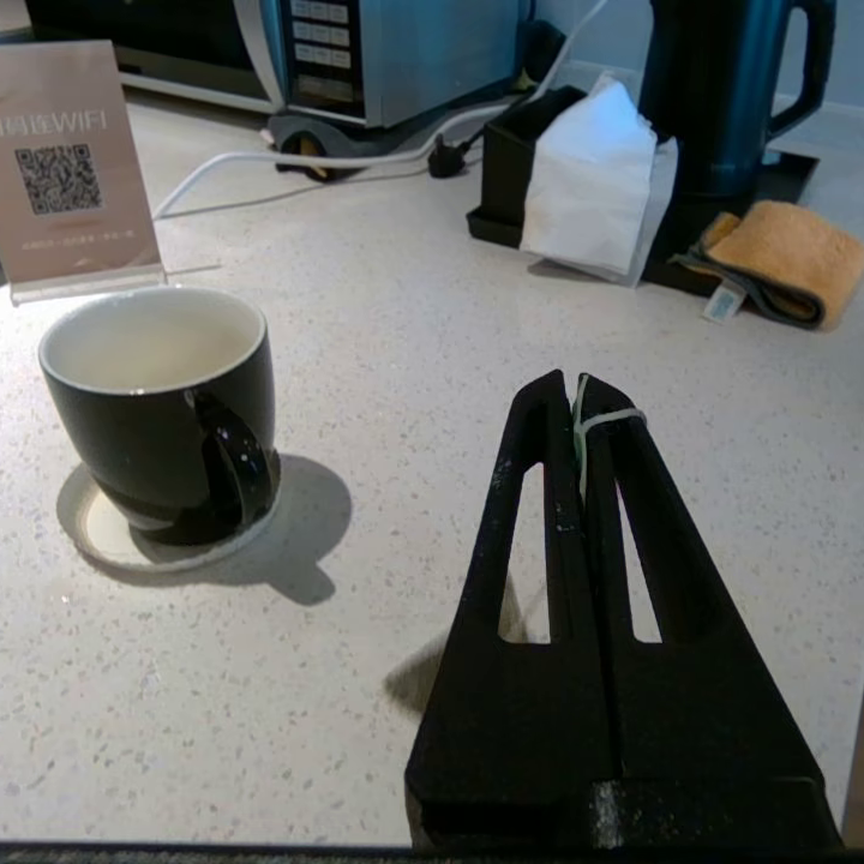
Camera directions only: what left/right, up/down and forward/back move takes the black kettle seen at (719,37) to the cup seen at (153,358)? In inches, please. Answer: 13.6 left; 12.1 down; 11.8 back
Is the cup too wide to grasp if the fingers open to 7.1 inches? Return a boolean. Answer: False
